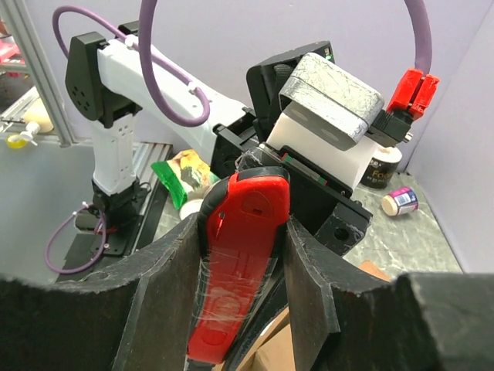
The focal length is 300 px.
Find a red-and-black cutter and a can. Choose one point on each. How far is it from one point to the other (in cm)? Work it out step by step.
Red-and-black cutter: at (242, 218), depth ~ 12.8 cm
Can: at (402, 201), depth ~ 75.4 cm
Offset in the image plane ~ 37.9 cm
Depth offset = 75.4 - 12.8 = 62.6 cm
Straight-line distance = sqrt(offset in the image plane**2 + depth offset**2) = sqrt(37.9**2 + 62.6**2) = 73.2 cm
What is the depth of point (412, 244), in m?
0.73
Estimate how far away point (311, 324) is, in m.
0.08
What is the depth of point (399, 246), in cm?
72.2
